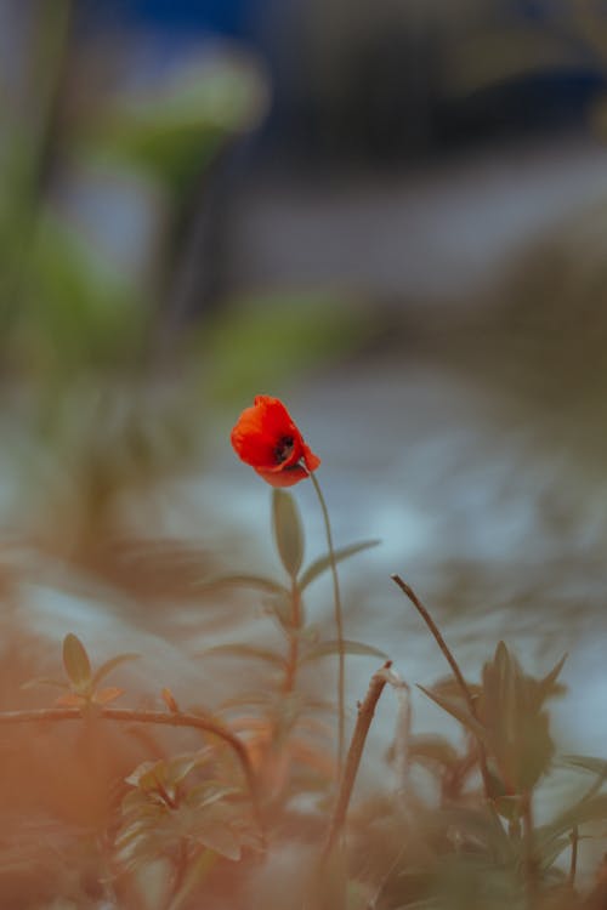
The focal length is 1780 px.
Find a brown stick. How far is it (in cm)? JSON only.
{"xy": [454, 670], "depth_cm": 80.8}
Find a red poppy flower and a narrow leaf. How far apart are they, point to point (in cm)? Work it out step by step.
Red poppy flower: at (272, 443), depth ≈ 86.2 cm
Narrow leaf: at (243, 583), depth ≈ 94.8 cm
Difference in the image plane ≈ 7.6 cm
Depth difference = 94.8 − 86.2 = 8.6 cm
Straight-line distance = √(difference in the image plane² + depth difference²) = √(7.6² + 8.6²) = 11.5 cm
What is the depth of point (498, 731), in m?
0.81
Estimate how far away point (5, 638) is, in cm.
99.6
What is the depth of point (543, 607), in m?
1.11
